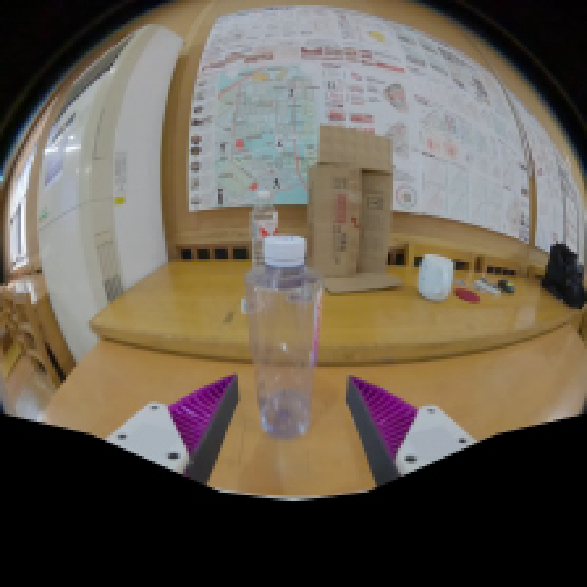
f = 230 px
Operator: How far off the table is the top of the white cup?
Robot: around 14.0 centimeters
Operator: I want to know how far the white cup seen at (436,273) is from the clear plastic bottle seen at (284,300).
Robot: around 44.5 centimeters
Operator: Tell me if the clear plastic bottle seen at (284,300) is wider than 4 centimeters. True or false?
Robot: true
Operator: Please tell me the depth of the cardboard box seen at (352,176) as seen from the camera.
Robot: around 49.8 centimeters
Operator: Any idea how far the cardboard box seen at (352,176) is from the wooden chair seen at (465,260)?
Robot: around 63.3 centimeters
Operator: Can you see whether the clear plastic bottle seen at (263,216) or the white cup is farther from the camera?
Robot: the clear plastic bottle
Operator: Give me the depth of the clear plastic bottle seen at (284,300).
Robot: around 16.6 centimeters
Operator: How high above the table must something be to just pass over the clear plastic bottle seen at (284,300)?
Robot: around 22.8 centimeters
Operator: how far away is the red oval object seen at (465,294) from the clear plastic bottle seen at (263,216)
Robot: around 59.6 centimeters
